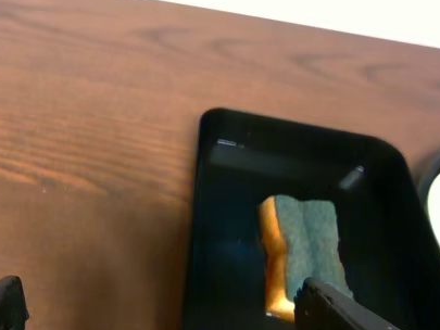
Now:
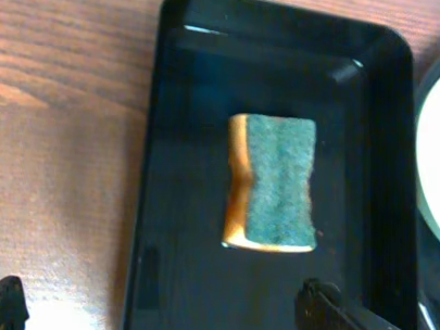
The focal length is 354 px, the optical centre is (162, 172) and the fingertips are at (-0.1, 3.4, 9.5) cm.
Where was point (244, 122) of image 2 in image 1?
[273, 202]
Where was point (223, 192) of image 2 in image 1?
[261, 269]
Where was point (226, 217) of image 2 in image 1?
[266, 290]
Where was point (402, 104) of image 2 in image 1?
[407, 192]
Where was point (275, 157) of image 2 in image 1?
[304, 231]
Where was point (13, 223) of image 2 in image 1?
[68, 284]
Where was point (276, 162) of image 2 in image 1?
[305, 235]
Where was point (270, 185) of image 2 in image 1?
[303, 253]
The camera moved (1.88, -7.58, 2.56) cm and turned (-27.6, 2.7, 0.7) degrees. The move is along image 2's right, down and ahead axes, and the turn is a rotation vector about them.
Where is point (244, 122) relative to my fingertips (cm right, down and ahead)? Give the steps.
Same point in image 1: (273, 202)
Lens distortion: small
Corrected for the turn = (273, 202) rotated by (27.6, -2.7, -0.7) degrees = (262, 23)
Parallax in y = 23 − 122 = -99 px
Pixels from centre = 23 − 172 = -149 px
Depth = (focal length × move down − pixels from centre × move ahead) ÷ parallax = (354 × (-7.58) − (-149) × 2.56) ÷ (-99) = (-2683.32 − (-381.44)) ÷ (-99) = -2301.88 ÷ (-99) = 23.3 cm
Right of the camera = (x − centre x) × depth ÷ focal length = (244 − 162) × 23.3 ÷ 354 = 5.4 cm
Down from the camera = (y − centre y) × depth ÷ focal length = (122 − 172) × 23.3 ÷ 354 = -3.3 cm
Offset = (right, down, depth) − fingertips = (5.4, -3.3, 23.3) − (-0.1, 3.4, 9.5) = (5.5, -6.7, 13.8) cm
If I closed now, would that point be between the fingertips? no
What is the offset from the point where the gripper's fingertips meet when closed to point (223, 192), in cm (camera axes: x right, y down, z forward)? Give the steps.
Same point in image 1: (261, 269)
Lens distortion: small
Corrected for the turn = (261, 269) rotated by (27.6, -2.7, -0.7) degrees = (242, 94)
Parallax in y = 94 − 192 = -98 px
Pixels from centre = 94 − 172 = -78 px
Depth = (focal length × move down − pixels from centre × move ahead) ÷ parallax = (354 × (-7.58) − (-78) × 2.56) ÷ (-98) = (-2683.32 − (-199.68)) ÷ (-98) = -2483.64 ÷ (-98) = 25.3 cm
Right of the camera = (x − centre x) × depth ÷ focal length = (223 − 162) × 25.3 ÷ 354 = 4.4 cm
Down from the camera = (y − centre y) × depth ÷ focal length = (192 − 172) × 25.3 ÷ 354 = 1.4 cm
Offset = (right, down, depth) − fingertips = (4.4, 1.4, 25.3) − (-0.1, 3.4, 9.5) = (4.5, -2.0, 15.8) cm
If I closed now, would that point be between the fingertips? no
